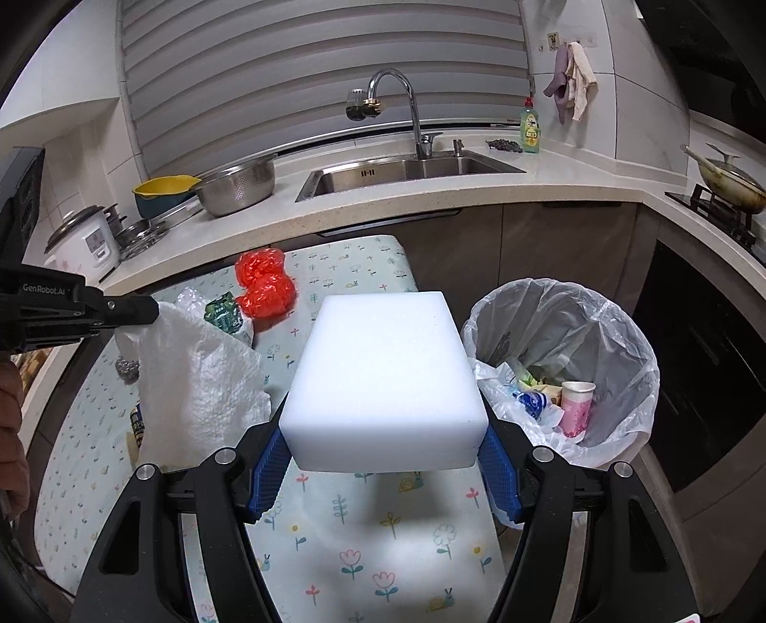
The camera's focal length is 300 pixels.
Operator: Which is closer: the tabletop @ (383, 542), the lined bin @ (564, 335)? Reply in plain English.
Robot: It's the tabletop.
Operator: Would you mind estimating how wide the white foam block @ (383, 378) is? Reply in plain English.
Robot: Somewhere near 6.7 centimetres.
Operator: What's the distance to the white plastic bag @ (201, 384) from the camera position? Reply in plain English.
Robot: Looks like 18.4 centimetres.
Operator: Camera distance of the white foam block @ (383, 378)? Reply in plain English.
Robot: Approximately 10.5 centimetres.
